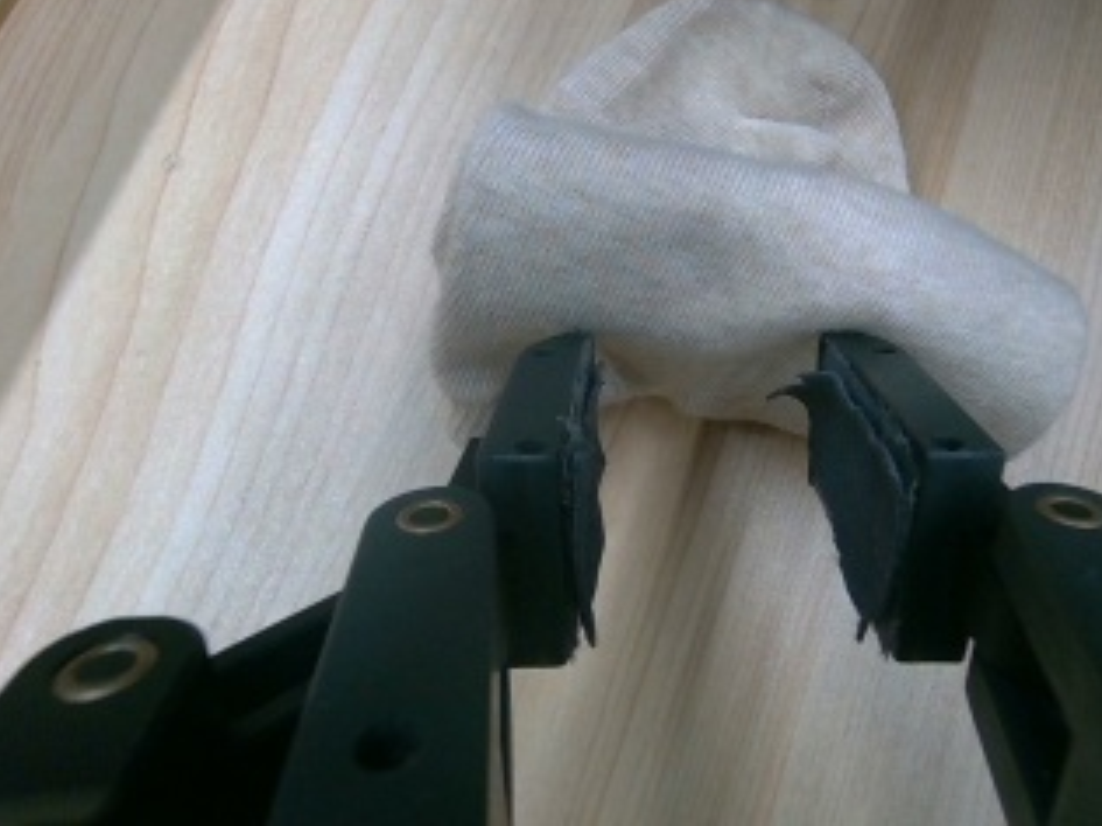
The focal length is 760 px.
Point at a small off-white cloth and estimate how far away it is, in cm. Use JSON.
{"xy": [683, 215], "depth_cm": 9.7}
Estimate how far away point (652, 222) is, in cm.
9.7
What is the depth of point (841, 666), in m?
0.133
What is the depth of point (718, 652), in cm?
13.3
